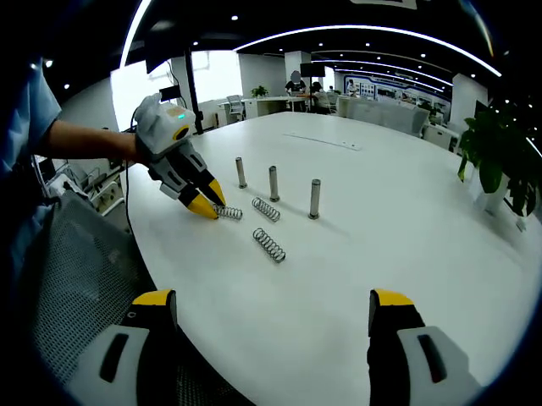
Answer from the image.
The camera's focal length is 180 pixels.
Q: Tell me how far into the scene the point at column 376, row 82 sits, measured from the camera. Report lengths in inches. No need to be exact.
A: around 178 inches
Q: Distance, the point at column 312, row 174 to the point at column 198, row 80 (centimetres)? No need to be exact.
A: around 489 centimetres
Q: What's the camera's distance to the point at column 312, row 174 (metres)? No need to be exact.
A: around 0.36 metres
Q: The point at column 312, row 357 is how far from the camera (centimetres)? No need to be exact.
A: around 11 centimetres
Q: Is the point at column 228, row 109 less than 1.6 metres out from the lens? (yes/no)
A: no
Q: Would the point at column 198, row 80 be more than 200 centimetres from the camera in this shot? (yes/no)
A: yes
